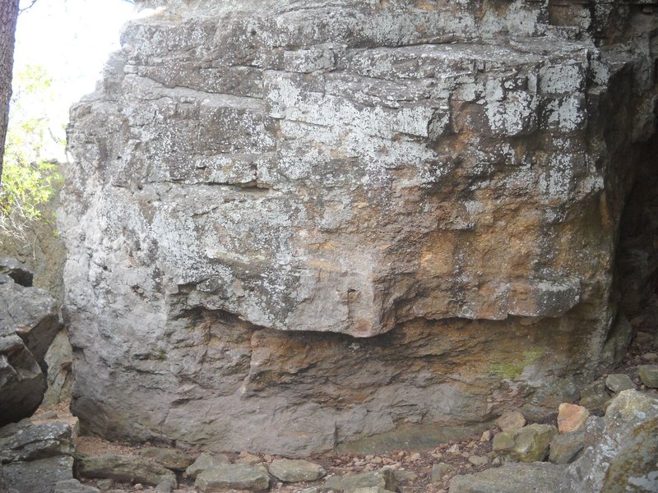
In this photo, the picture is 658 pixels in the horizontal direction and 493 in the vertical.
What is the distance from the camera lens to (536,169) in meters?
5.27

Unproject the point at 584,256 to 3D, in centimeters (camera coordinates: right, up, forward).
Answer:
(193, -8, 554)

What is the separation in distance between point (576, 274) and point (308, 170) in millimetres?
2168

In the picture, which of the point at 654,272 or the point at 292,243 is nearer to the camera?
the point at 292,243

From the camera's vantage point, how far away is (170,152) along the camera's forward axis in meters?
5.74

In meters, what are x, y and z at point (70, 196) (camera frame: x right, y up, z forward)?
(-2.32, 0.45, 6.56)

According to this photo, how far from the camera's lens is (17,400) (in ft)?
16.9

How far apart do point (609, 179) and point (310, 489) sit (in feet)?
10.7

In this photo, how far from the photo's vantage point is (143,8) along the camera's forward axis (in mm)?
6211

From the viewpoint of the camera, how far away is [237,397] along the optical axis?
595 centimetres

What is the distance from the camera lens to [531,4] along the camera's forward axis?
17.6 ft

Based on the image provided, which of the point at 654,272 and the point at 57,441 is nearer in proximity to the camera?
the point at 57,441

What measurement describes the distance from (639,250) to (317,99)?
340 cm

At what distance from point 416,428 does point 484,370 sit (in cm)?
73

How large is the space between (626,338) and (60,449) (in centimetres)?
450

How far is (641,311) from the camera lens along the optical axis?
21.8 feet

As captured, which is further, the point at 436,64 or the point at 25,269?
the point at 25,269

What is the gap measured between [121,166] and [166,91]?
72 centimetres

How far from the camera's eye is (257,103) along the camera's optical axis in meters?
5.58

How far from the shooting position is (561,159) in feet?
17.2

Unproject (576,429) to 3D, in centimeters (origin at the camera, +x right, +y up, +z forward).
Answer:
(178, -132, 528)
